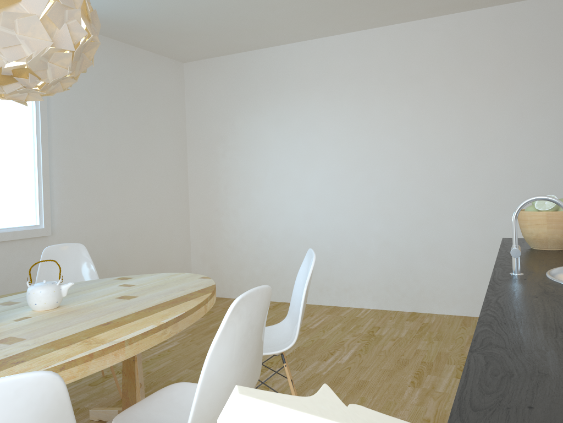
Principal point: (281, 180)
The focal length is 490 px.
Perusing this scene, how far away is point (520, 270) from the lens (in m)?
1.40

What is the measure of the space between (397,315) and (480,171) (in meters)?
1.49

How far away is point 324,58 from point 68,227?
2.88m

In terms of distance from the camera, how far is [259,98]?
525 cm

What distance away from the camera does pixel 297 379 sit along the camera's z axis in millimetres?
3073

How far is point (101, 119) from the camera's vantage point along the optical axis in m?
4.52

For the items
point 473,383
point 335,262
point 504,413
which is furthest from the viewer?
point 335,262

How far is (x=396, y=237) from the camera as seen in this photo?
4601mm

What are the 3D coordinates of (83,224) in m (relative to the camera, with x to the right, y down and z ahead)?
(-1.74, 0.38, 4.29)

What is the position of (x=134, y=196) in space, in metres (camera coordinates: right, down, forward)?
(-1.47, 0.16, 4.87)

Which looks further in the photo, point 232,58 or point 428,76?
point 232,58

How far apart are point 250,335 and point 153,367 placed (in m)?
2.16

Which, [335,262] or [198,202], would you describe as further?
[198,202]

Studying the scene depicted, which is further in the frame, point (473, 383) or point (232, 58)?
point (232, 58)

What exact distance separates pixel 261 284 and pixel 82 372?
3824 mm

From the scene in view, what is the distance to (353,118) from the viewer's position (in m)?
4.78

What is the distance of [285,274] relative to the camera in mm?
5121

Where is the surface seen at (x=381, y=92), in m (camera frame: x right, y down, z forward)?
(0.96, -0.85, 4.66)

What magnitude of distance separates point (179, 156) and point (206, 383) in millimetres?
4326

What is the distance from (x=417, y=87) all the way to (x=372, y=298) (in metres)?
2.05

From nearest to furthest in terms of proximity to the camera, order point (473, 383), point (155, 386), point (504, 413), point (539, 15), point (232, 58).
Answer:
1. point (504, 413)
2. point (473, 383)
3. point (155, 386)
4. point (539, 15)
5. point (232, 58)

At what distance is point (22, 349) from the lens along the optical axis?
157cm

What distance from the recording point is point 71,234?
13.7ft
